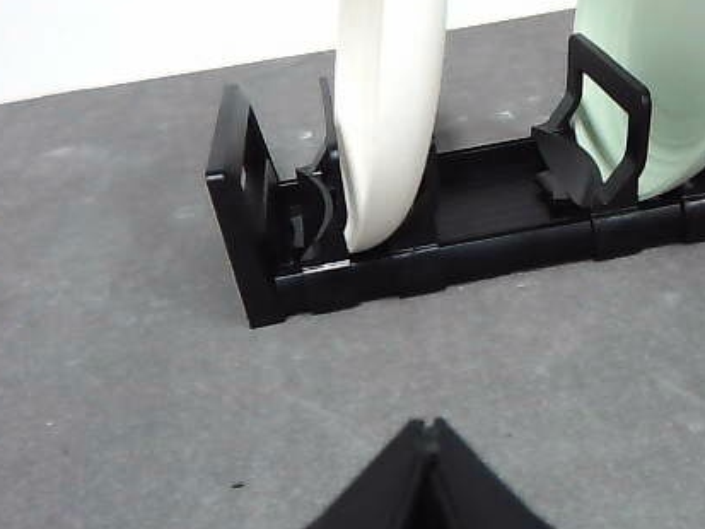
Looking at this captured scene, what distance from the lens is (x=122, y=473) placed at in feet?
0.99

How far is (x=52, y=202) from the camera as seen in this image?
53.1 centimetres

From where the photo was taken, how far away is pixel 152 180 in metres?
0.54

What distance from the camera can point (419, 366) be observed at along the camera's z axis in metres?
0.32

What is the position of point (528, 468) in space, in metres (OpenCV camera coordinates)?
(0.062, 0.072, 0.267)

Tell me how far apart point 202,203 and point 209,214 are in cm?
1.7

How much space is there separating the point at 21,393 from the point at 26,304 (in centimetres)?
7.8

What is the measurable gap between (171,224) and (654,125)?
279 mm

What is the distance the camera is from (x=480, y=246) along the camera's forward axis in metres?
0.36

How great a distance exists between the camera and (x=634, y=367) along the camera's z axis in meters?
0.30

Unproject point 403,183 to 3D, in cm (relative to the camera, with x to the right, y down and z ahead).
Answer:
(2.0, -3.2, 30.8)

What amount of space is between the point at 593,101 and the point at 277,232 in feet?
0.63

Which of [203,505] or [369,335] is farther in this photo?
[369,335]

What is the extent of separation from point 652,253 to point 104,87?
54.3cm

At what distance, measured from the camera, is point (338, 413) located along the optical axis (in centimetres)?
30.8

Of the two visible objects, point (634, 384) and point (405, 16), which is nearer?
point (405, 16)

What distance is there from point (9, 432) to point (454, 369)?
7.32 inches

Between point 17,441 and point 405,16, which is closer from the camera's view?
point 405,16

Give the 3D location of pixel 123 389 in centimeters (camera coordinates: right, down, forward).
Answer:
(-9.8, 5.5, 34.6)

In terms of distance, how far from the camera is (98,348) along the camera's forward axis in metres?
0.38

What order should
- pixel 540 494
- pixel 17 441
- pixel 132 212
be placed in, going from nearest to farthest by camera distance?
pixel 540 494 → pixel 17 441 → pixel 132 212

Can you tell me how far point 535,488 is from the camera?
0.850 ft

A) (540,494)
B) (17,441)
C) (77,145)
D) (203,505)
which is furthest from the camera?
(77,145)
